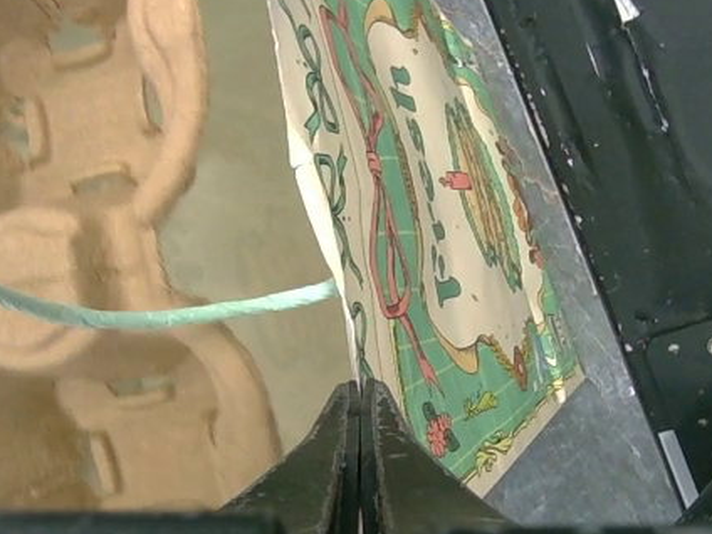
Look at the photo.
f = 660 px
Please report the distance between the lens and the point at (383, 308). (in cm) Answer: Somewhere near 16 cm.
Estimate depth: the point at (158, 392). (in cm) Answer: Roughly 18 cm from the viewpoint.
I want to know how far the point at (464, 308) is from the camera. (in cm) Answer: 22 cm or so.
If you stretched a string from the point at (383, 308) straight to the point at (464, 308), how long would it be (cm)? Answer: About 7 cm apart.
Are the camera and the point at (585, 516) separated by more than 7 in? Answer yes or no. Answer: yes
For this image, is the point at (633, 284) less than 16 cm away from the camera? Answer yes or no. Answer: no
